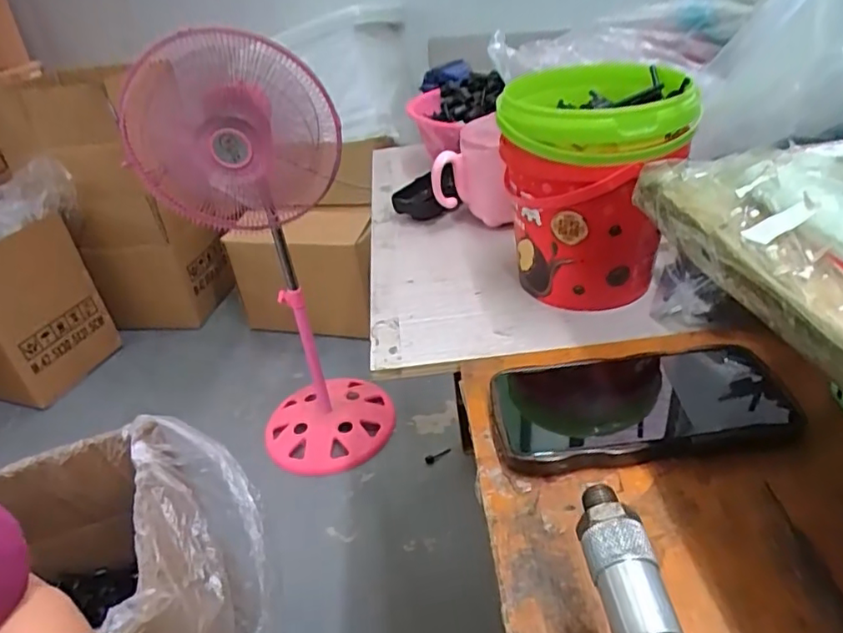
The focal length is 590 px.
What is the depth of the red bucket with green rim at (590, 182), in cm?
44.6
